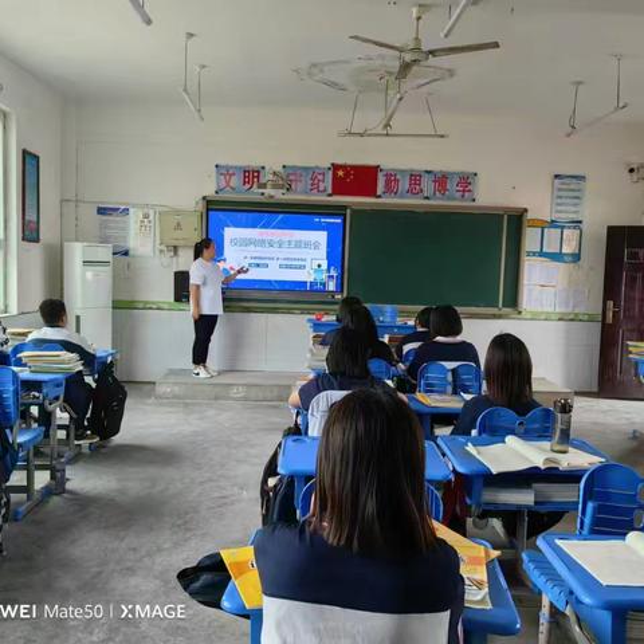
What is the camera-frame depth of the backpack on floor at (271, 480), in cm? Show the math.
Opposite edges: (289, 426), (284, 523)
Real span parallel to the image plane ≈ 28.4 cm
Span in pixels = √((289 - 284)² + (523 - 426)²) = 97 px
Focal length ≈ 670 px
Depth = focal length × real span / span in pixels = 670 × 28.4 / 97 = 196.2 cm
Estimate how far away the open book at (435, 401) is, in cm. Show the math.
Opposite edges: (415, 398), (463, 401)
Real span parallel to the image plane ≈ 25.8 cm
Span in pixels = √((463 - 415)² + (401 - 398)²) = 48 px
Depth = focal length × real span / span in pixels = 670 × 25.8 / 48 = 360.1 cm
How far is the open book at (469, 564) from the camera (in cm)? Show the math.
Opposite edges: (434, 519), (470, 607)
Real span parallel to the image plane ≈ 21.8 cm
Span in pixels = √((470 - 434)² + (607 - 519)²) = 95 px
Depth = focal length × real span / span in pixels = 670 × 21.8 / 95 = 153.7 cm
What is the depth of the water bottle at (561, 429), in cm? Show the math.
Opposite edges: (564, 398), (559, 453)
Real span parallel to the image plane ≈ 20.5 cm
Span in pixels = √((564 - 559)² + (453 - 398)²) = 55 px
Depth = focal length × real span / span in pixels = 670 × 20.5 / 55 = 249.7 cm
